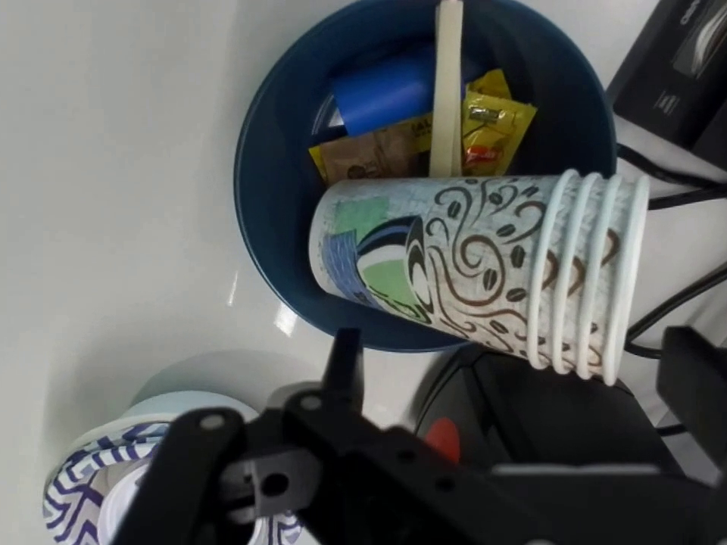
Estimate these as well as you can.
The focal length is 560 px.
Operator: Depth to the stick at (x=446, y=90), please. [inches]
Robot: 9.5in
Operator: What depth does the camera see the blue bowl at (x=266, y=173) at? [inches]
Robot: 10.3in
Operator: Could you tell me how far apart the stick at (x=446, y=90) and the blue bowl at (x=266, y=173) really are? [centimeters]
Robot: 8.9cm
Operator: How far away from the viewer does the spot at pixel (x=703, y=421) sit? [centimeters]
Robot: 13.0cm
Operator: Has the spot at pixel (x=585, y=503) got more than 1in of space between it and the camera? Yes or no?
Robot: Yes
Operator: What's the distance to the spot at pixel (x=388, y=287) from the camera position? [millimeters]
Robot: 245mm
